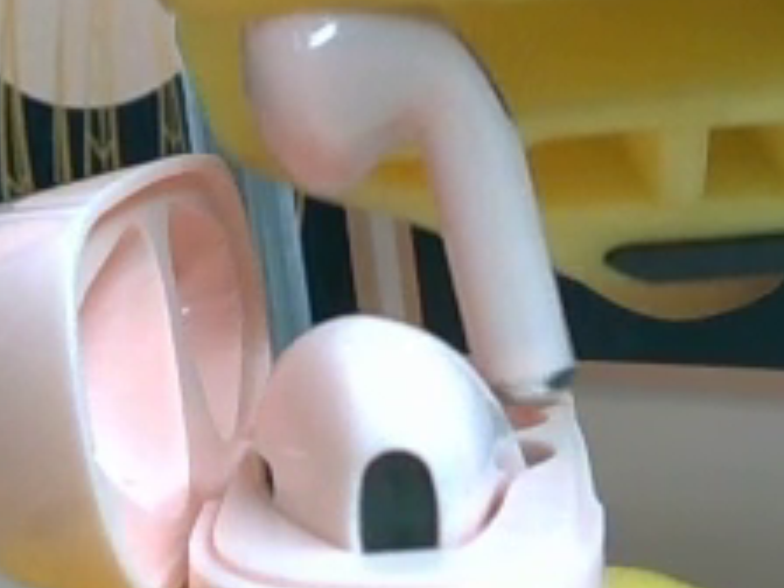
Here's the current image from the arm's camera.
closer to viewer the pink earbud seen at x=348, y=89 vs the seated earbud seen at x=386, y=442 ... the seated earbud
